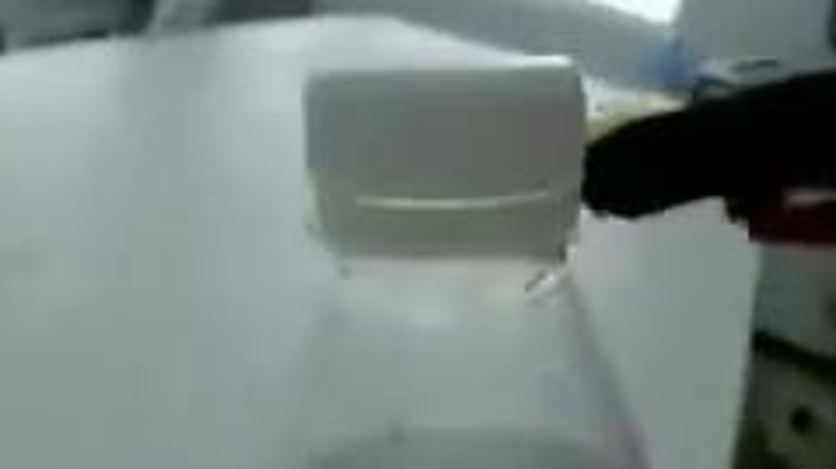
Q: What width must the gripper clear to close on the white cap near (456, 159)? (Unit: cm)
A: 1.8 cm
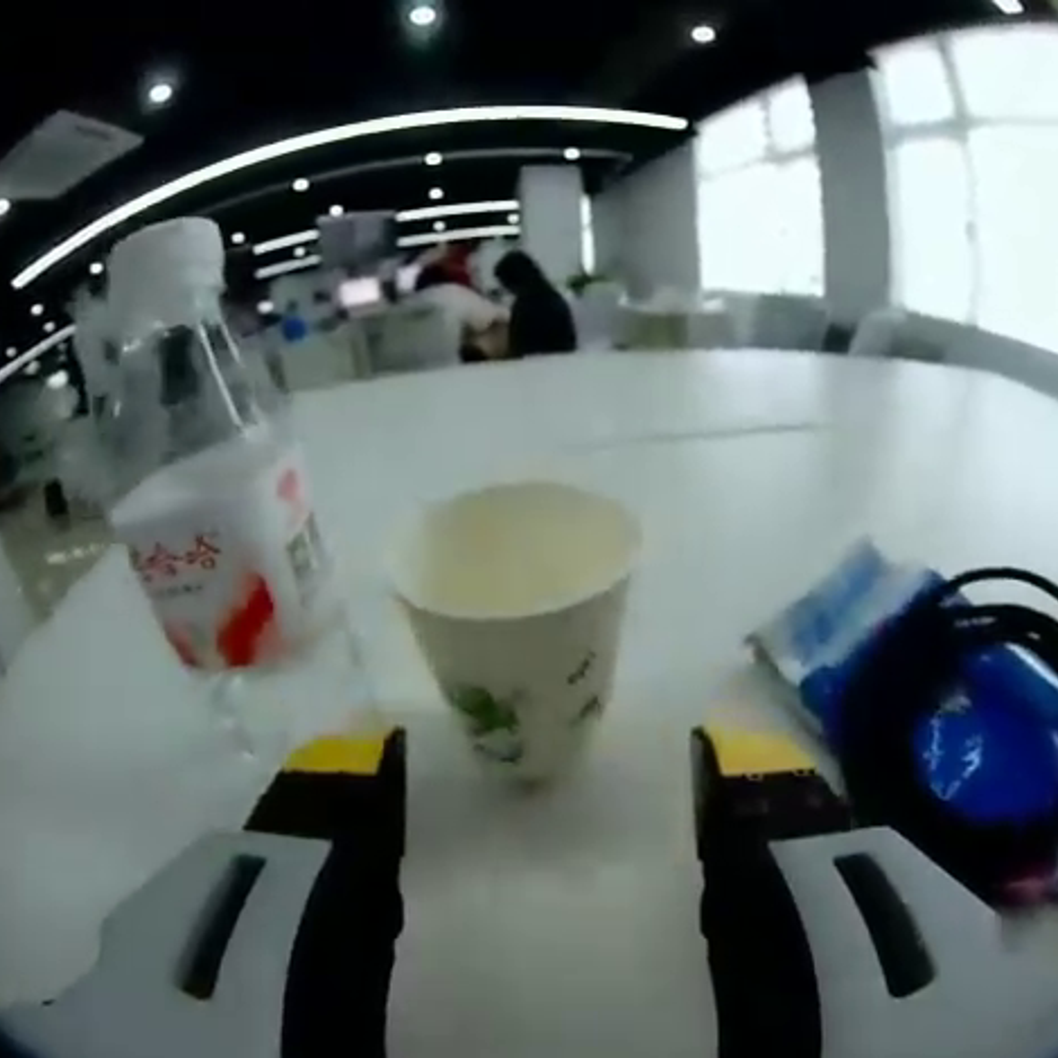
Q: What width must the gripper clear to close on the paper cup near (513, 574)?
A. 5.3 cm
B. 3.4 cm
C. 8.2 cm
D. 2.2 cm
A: A. 5.3 cm
